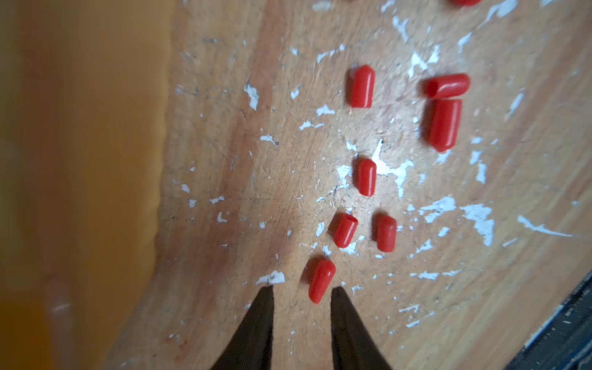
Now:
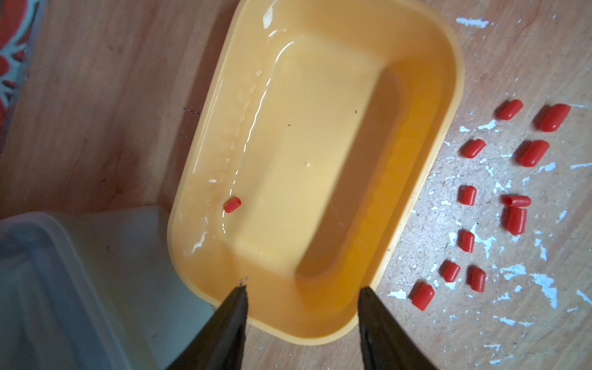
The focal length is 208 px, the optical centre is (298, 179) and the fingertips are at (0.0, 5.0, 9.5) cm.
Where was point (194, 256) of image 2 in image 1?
out of view
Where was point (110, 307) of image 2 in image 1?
out of view
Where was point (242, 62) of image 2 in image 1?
out of view
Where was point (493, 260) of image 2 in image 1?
[410, 198]
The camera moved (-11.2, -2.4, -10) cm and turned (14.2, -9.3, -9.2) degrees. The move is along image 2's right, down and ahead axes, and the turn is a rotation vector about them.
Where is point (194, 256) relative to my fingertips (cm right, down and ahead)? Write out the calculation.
Match in image 1: out of view, so can't triangulate
Depth ≈ 18.5 cm
Right of the camera ≈ -9.3 cm
Down from the camera ≈ 6.4 cm
From the fingertips = (right, down, depth) - fingertips = (-9.3, 6.4, 18.5) - (0.0, 5.0, 9.5) = (-9.3, 1.4, 9.0) cm
Is that point where the fingertips would close? no
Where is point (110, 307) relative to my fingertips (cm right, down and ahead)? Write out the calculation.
Match in image 1: out of view, so can't triangulate
Depth ≈ 12.8 cm
Right of the camera ≈ -11.6 cm
Down from the camera ≈ 7.4 cm
From the fingertips = (right, down, depth) - fingertips = (-11.6, 7.4, 12.8) - (0.0, 5.0, 9.5) = (-11.6, 2.4, 3.3) cm
Is that point where the fingertips would close? no
